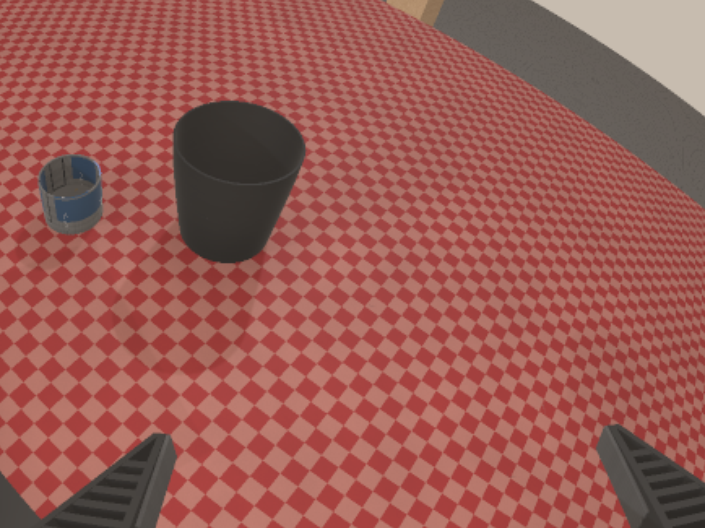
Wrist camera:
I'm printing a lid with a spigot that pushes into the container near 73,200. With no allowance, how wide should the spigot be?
Approximately 3 cm.
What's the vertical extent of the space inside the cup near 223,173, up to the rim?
Approximately 6 cm.
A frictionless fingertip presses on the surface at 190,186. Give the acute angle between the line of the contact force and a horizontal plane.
Approximately 5 degrees.
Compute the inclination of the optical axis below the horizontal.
Approximately 47 degrees.
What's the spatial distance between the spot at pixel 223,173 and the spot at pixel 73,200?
Approximately 9 cm.
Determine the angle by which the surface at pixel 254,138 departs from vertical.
Approximately 6 degrees.
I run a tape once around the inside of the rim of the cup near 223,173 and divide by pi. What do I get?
Approximately 6 cm.
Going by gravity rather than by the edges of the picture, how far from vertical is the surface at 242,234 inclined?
Approximately 7 degrees.
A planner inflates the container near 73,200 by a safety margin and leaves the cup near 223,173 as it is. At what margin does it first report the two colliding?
Approximately 4 cm.
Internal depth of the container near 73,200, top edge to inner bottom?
Approximately 2 cm.
